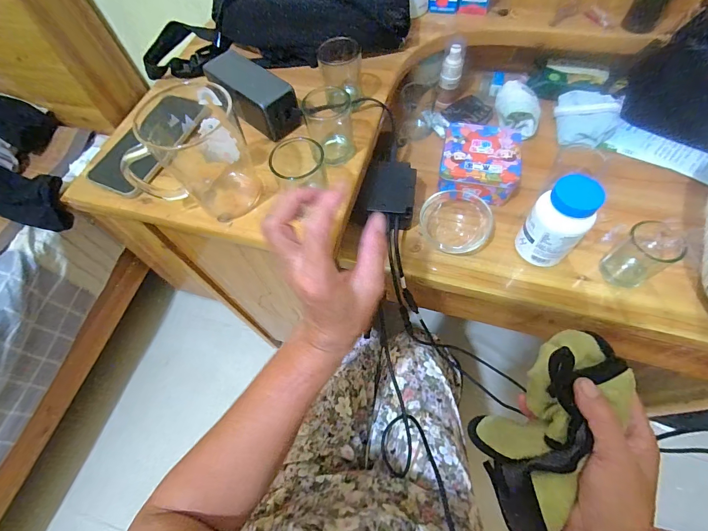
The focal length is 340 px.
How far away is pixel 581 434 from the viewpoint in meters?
0.277

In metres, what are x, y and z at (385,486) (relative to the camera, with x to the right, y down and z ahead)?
(0.041, 0.285, 0.441)

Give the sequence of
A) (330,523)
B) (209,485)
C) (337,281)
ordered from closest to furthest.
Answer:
(337,281), (209,485), (330,523)

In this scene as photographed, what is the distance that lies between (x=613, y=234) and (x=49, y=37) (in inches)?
44.96

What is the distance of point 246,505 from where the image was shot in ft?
0.971

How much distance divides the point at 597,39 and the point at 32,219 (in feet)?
3.679

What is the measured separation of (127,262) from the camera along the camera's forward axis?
98.7cm

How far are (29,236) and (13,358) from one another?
26.5 cm

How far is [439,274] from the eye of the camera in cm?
44.3

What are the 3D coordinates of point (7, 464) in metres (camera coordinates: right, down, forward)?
(-0.770, 0.443, 0.763)

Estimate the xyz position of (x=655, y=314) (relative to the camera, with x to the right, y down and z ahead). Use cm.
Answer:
(34.1, 5.6, 38.8)

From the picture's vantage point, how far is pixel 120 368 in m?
1.067

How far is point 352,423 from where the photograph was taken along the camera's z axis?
53.9 cm

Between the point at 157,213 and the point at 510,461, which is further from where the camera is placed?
the point at 157,213

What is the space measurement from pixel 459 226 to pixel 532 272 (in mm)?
108

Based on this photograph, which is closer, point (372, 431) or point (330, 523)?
point (330, 523)

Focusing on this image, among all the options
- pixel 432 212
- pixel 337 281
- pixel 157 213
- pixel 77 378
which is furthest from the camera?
pixel 77 378

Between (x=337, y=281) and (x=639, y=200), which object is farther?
(x=639, y=200)

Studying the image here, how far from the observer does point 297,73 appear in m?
0.464

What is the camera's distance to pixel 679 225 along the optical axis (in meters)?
0.437

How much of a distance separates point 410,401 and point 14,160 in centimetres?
106.4

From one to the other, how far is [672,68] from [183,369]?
133.6 cm

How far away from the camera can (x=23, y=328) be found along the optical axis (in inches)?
29.14
